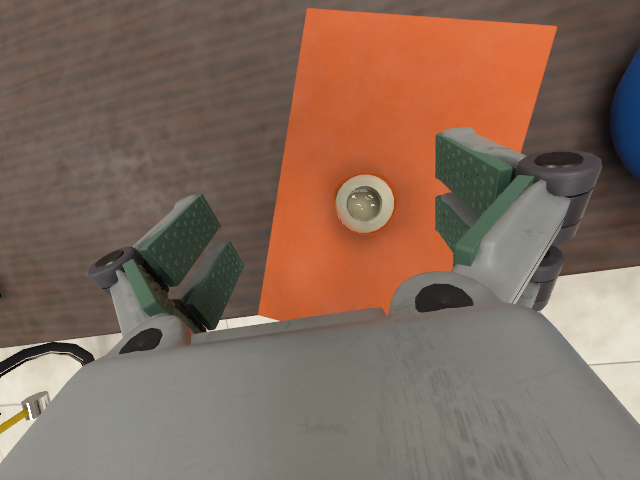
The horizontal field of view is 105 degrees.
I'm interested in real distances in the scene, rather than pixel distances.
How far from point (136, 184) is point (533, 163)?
1.908ft

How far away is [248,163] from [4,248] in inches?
23.80

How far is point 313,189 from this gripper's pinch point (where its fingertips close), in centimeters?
13.1

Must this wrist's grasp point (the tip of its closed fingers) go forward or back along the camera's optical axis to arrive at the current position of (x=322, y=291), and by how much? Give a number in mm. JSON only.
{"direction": "forward", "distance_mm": 135}

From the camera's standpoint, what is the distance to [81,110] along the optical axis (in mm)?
471

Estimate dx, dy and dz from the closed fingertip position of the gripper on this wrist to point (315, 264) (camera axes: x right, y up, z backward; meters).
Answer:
(-0.006, -0.041, -0.134)

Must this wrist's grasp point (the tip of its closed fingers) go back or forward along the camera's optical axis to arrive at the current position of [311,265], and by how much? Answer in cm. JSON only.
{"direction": "forward", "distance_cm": 13.4}

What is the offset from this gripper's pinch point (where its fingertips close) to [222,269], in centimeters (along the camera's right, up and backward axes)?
(-5.3, -3.1, -0.1)

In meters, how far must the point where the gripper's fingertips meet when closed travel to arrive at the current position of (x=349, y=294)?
0.153

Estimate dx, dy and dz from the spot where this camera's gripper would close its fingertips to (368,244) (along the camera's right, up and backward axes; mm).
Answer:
(48, -20, -122)

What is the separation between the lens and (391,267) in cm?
24.9

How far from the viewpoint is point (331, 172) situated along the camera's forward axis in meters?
0.249

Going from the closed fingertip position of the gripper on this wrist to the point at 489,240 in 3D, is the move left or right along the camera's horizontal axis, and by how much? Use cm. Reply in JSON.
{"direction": "right", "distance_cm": 3.2}

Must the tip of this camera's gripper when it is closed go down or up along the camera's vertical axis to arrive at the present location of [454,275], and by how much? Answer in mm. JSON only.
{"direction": "down", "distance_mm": 21}

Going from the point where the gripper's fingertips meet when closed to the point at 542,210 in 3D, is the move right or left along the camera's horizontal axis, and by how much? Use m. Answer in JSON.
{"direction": "right", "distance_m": 0.050}

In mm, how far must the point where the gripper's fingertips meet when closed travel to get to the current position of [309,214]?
130

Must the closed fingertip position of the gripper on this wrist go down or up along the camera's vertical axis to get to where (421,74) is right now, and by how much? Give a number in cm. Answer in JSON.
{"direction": "up", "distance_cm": 13.8}

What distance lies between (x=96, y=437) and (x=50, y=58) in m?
0.756

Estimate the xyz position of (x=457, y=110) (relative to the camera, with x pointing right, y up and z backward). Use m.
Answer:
(0.126, 0.119, -0.224)

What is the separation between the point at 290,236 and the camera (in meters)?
0.263
